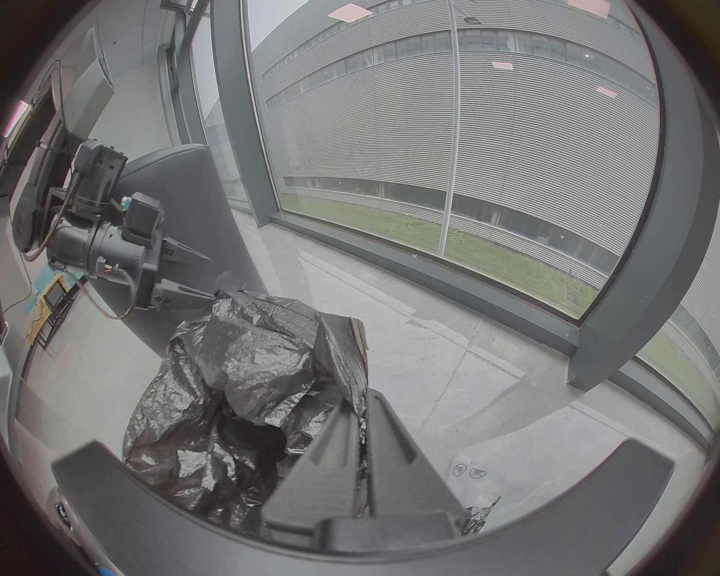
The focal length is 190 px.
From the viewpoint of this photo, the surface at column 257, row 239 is 90.3 cm away.
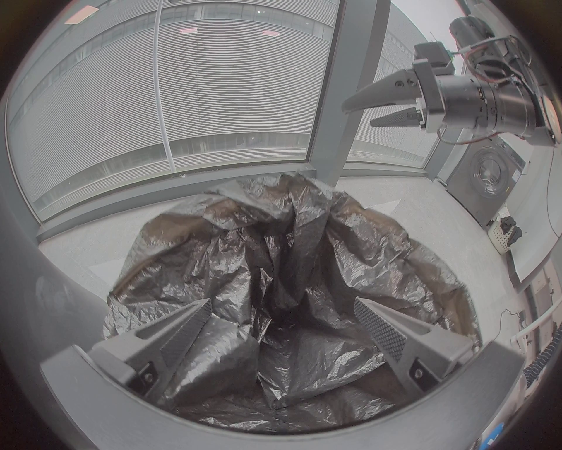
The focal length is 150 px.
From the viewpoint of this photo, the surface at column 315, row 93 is 44.1 cm away.
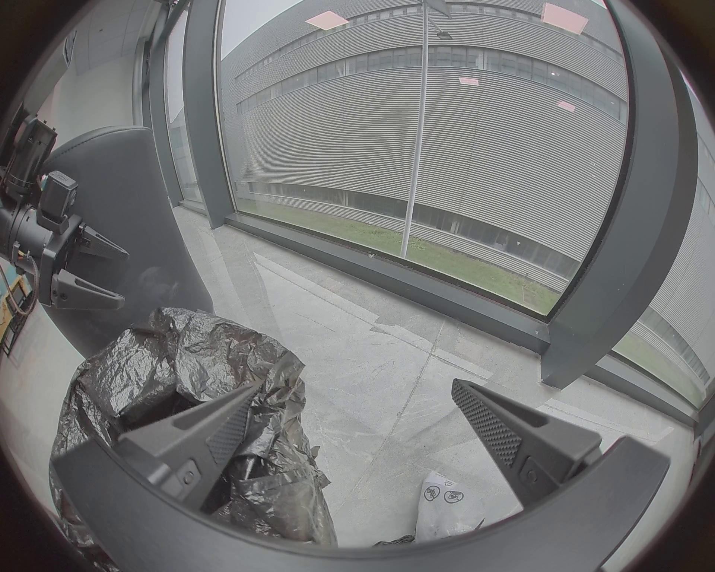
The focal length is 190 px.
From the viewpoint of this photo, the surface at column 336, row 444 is 23.9 cm away.
